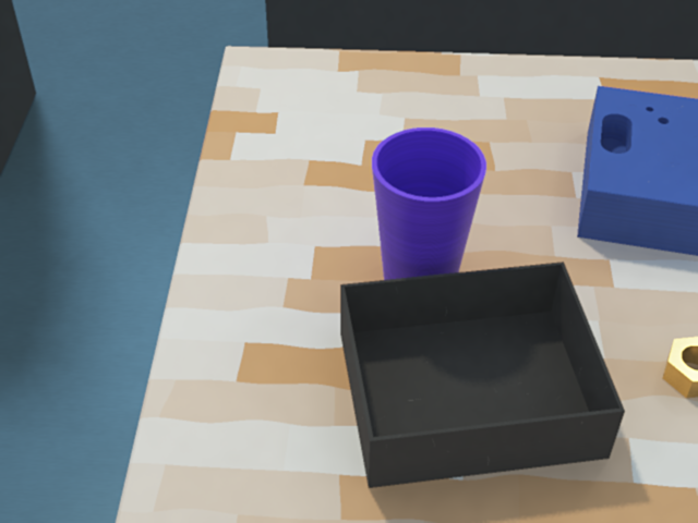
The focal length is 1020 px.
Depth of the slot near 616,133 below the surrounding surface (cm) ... 2.2 centimeters
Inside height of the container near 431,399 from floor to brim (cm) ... 4.3 centimeters
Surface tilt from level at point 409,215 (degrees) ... 84°
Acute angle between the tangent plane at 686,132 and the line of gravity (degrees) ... 90°
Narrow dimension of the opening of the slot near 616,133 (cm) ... 2.1 centimeters
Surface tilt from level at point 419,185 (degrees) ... 84°
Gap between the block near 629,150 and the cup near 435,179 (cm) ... 8.9 centimeters
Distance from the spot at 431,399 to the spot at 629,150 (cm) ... 23.6 centimeters
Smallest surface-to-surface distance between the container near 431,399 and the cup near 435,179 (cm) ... 1.2 centimeters
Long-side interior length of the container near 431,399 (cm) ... 13.4 centimeters
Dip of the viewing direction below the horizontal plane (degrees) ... 45°
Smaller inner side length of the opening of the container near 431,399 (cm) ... 10.9 centimeters
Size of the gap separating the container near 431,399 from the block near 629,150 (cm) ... 7.3 centimeters
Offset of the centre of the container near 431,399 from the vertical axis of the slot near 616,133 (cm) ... 22.7 centimeters
